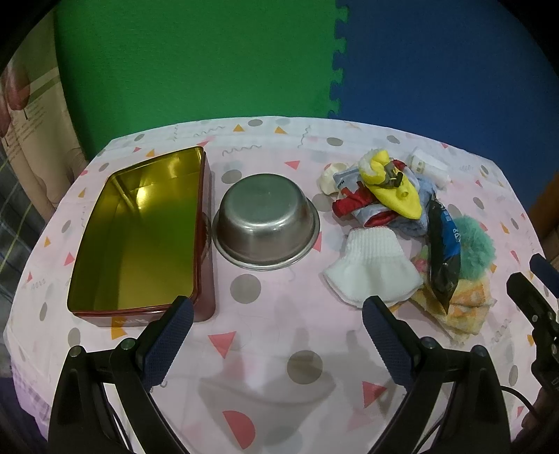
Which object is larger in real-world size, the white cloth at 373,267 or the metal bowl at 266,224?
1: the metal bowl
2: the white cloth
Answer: 1: the metal bowl
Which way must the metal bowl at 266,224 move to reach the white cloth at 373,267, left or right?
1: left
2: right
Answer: 2: right
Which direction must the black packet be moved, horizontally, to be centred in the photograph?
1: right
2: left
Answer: 2: left
